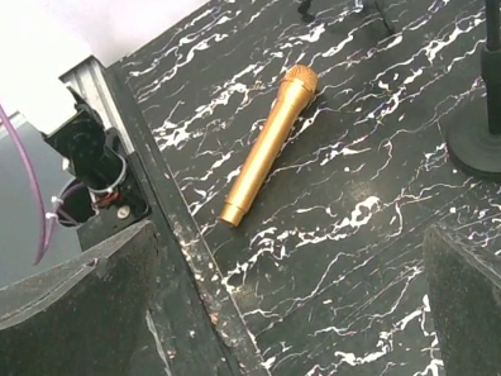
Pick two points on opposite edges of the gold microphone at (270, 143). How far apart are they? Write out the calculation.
Physical size ≈ 23.1 cm
Edge pixels: (230, 224), (308, 68)
Size in the image = √((308 - 230)² + (224 - 68)²) = 174 px
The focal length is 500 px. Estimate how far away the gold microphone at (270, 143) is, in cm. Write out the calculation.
Distance from the camera = focal length · physical size / size in the image = 500 · 23.1 / 174 = 66.4 cm
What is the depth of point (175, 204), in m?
0.67
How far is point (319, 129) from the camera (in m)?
0.65
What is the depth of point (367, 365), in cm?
47.9
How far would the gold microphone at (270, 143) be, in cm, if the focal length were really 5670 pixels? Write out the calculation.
Distance from the camera = focal length · physical size / size in the image = 5670 · 23.1 / 174 = 752.7 cm
